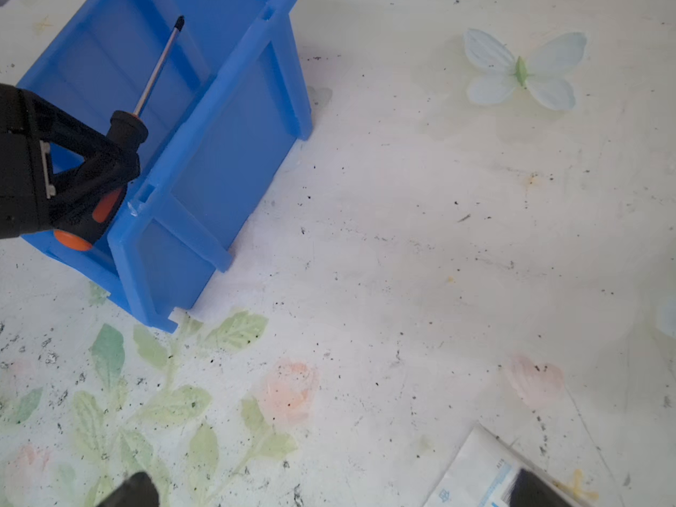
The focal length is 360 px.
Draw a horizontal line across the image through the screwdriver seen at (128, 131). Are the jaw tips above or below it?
below
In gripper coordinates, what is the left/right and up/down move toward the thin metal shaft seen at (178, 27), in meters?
left 0.121 m, up 0.129 m
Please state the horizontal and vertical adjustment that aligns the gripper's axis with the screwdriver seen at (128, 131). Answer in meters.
left 0.141 m, up 0.062 m
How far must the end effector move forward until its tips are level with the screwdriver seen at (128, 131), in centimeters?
21.4 cm
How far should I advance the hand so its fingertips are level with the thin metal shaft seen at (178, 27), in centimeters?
29.0 cm
